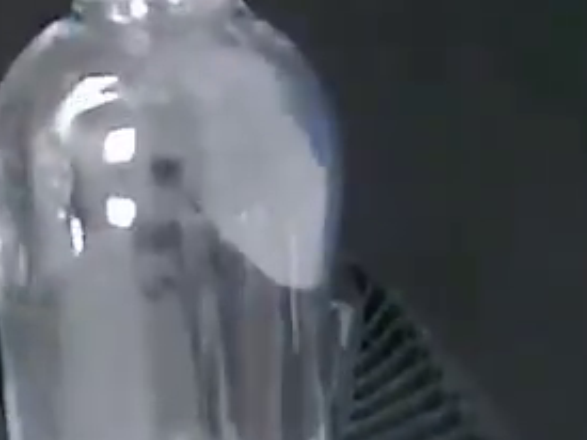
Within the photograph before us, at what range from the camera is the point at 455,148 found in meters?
0.23

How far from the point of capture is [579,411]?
254 millimetres

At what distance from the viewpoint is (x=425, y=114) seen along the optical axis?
0.761ft

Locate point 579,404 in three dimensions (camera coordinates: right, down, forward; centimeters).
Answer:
(7.1, 4.6, 25.4)

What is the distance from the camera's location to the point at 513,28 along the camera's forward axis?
23.4cm

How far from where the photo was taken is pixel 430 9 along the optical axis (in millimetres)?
228

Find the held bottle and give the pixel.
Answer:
(154, 163)

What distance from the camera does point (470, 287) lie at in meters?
0.24

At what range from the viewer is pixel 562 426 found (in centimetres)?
25.4

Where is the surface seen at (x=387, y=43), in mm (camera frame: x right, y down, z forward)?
(22, -41, 227)

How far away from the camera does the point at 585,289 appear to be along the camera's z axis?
9.82 inches
